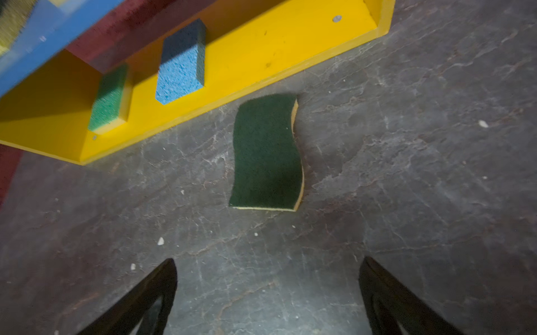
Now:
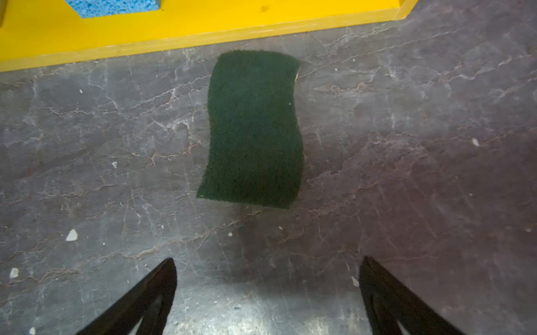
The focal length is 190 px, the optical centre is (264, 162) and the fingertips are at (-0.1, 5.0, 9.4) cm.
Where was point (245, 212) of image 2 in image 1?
[266, 216]
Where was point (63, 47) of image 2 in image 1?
[154, 124]
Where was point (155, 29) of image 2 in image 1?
[202, 100]
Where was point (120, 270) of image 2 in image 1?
[187, 263]
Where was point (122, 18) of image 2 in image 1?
[183, 99]
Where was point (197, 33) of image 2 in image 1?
[226, 95]
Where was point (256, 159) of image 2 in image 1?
[265, 173]
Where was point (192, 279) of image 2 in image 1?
[231, 269]
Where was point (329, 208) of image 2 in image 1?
[333, 206]
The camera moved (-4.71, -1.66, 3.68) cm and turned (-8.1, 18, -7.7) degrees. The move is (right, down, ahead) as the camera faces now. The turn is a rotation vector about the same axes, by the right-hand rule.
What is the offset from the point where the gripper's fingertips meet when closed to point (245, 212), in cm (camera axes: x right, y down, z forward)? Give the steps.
In image 1: (266, 216)
Lens distortion: small
Without the rotation = (266, 216) rotated by (8.1, -18, 7.7) degrees = (200, 186)
Disparity in x = 200 - 245 = -45 px
Pixels from centre = 200 - 264 = -64 px
Depth = (focal length * move right - pixels from centre * move ahead) / disparity = (190 * (-4.71) - (-64) * 3.68) / (-45) = (-894.9 - (-235.52)) / (-45) = -659.38 / (-45) = 14.7 cm
Right of the camera ≈ -1.4 cm
Down from the camera ≈ 3.6 cm
From the fingertips = (right, down, depth) - fingertips = (-1.4, 3.6, 14.7) - (-0.1, 5.0, 9.4) = (-1.3, -1.4, 5.3) cm
Between the fingers? no
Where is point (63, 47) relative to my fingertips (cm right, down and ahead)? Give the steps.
In image 1: (154, 124)
Lens distortion: small
Without the rotation = (154, 124) rotated by (8.1, -18, 7.7) degrees = (54, 54)
Disparity in x = 54 - 63 = -9 px, too small to triangulate
Estimated depth ≈ 17.3 cm
Right of the camera ≈ -18.4 cm
Down from the camera ≈ -9.9 cm
From the fingertips = (right, down, depth) - fingertips = (-18.4, -9.9, 17.3) - (-0.1, 5.0, 9.4) = (-18.3, -14.9, 7.9) cm
Between the fingers? no
